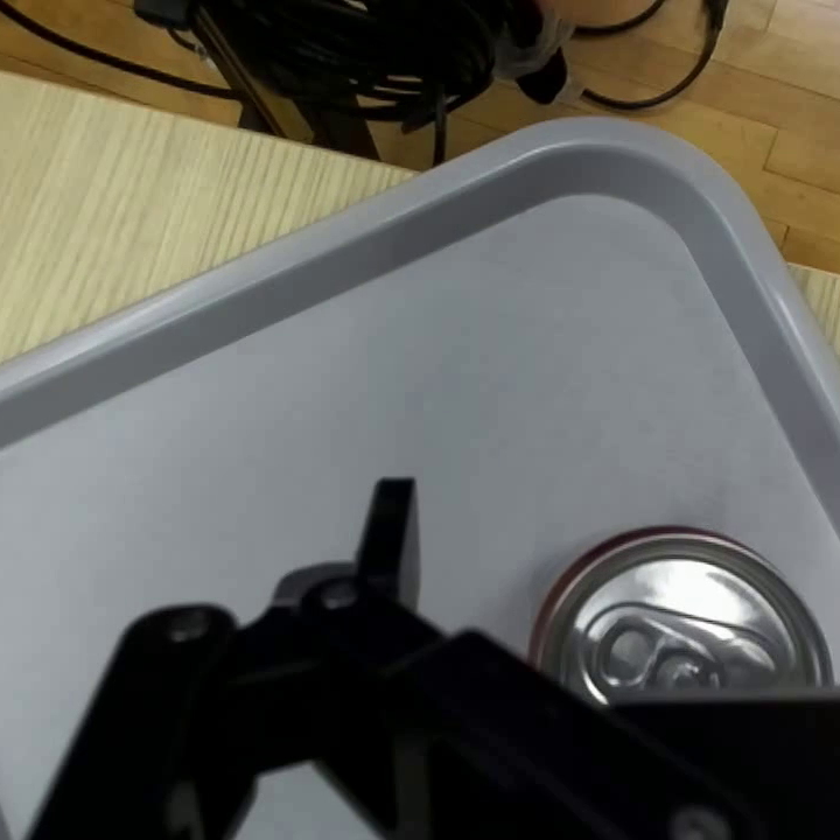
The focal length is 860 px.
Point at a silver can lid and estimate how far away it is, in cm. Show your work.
Position in the image: (673, 616)
Endpoints: (536, 624), (800, 600)
Size in pixels = sqrt((800 - 536)**2 + (624 - 600)**2) = 265 px
True size ~ 7.2 cm
Distance from the camera = focal length * true size / size in pixels = 860 * 7.2 / 265 = 23.4 cm
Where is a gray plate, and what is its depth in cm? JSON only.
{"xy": [529, 336], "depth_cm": 28.0}
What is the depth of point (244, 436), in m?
0.276
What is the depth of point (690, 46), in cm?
108.7
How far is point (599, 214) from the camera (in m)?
0.286
